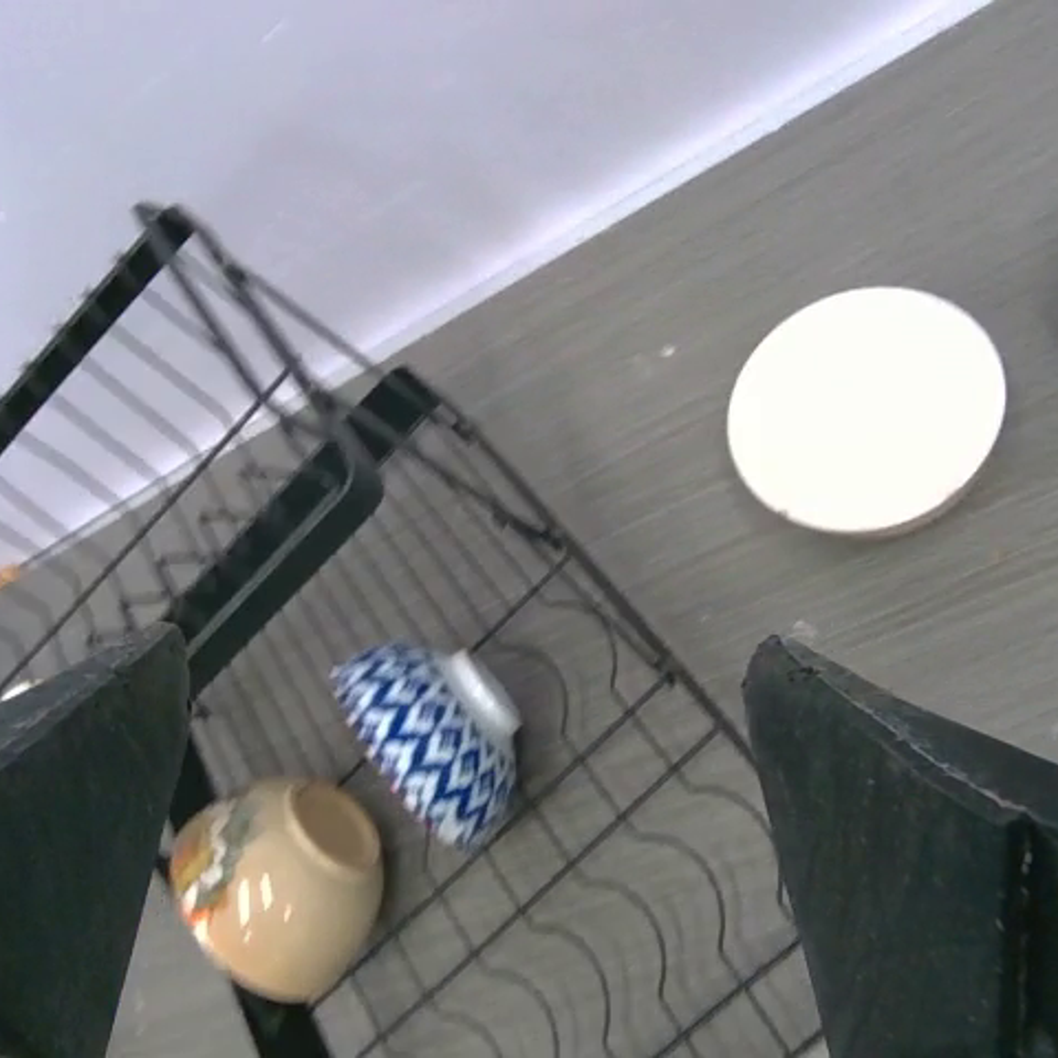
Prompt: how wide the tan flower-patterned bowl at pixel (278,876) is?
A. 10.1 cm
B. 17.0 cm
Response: A

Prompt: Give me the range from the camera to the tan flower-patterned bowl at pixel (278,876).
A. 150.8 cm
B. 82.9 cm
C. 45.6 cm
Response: C

